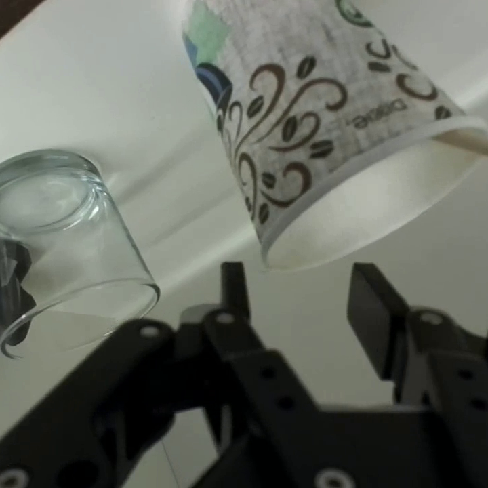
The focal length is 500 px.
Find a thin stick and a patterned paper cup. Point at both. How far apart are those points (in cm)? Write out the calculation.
Thin stick: at (470, 141), depth ≈ 14.6 cm
Patterned paper cup: at (331, 112), depth ≈ 15.1 cm
Offset across the image ≈ 4.1 cm
Depth offset = 15.1 - 14.6 = 0.5 cm
Straight-line distance = √(offset across the image² + depth offset²) = √(4.1² + 0.5²) = 4.1 cm
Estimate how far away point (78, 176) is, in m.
0.259
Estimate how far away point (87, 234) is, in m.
0.240
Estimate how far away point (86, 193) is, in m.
0.259
